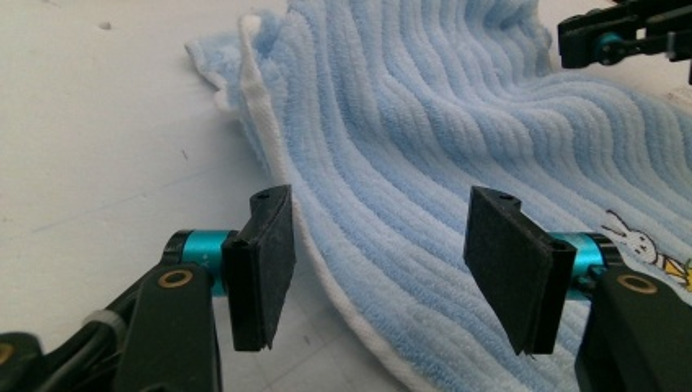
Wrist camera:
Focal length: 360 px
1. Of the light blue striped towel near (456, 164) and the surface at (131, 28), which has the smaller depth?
The light blue striped towel near (456, 164) is closer.
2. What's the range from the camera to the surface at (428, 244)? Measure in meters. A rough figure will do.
It's about 0.13 m away.
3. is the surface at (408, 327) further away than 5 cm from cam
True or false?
True
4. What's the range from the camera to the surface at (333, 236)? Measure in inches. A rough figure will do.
It's roughly 5 in from the lens.
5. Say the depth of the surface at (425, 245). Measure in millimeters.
Roughly 125 mm from the viewpoint.
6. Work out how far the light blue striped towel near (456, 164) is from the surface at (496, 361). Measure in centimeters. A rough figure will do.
That's roughly 9 cm.
